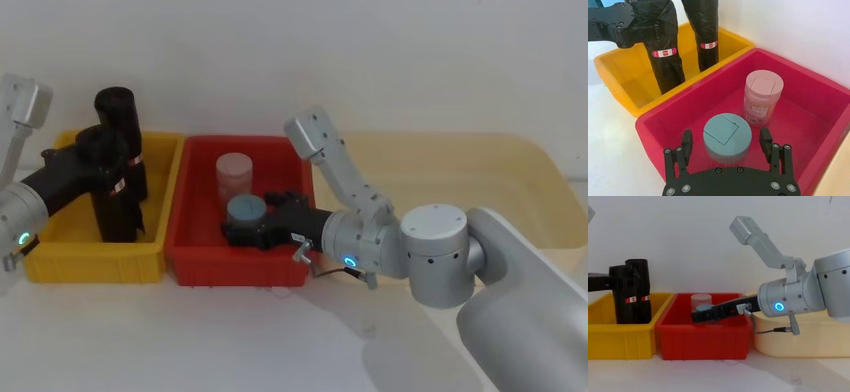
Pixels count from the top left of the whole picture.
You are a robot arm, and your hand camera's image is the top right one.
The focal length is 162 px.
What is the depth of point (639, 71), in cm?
33.9
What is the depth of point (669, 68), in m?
0.248
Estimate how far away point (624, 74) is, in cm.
32.2
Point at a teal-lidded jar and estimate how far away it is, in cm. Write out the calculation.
Location: (725, 132)
Edge pixels: (703, 135), (751, 135)
Span in the image = 751 − 703 = 48 px
True span ≈ 4.7 cm
Distance from the camera = focal length × true span ÷ span in the image = 162 × 4.7 ÷ 48 = 15.9 cm
